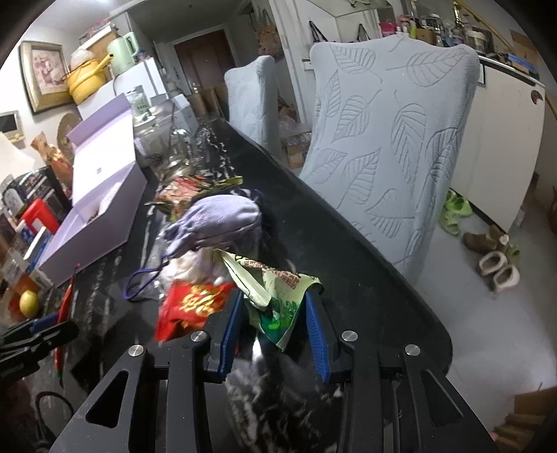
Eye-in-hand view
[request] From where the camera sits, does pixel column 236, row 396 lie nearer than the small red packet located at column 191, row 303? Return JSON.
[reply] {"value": true}
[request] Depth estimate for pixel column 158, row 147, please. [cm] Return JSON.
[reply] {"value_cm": 29.4}
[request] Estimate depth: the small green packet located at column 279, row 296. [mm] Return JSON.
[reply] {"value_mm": 119}
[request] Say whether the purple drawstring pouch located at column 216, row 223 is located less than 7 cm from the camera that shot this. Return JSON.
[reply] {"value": false}
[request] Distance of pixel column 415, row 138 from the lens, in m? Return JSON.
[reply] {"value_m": 0.286}
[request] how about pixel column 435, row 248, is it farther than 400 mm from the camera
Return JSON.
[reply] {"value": true}
